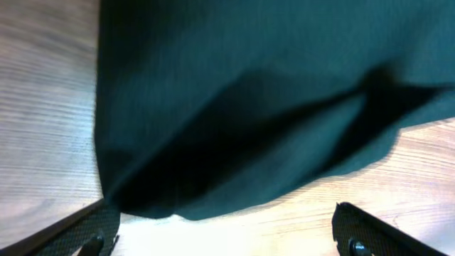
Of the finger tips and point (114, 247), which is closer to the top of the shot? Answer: the finger tips
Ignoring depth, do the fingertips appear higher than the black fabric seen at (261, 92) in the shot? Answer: no
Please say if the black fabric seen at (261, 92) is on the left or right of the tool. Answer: right
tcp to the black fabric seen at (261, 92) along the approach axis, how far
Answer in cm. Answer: ~5.7 cm
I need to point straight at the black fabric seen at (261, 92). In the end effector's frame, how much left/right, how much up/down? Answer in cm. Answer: 2.0 cm right, then 3.2 cm up
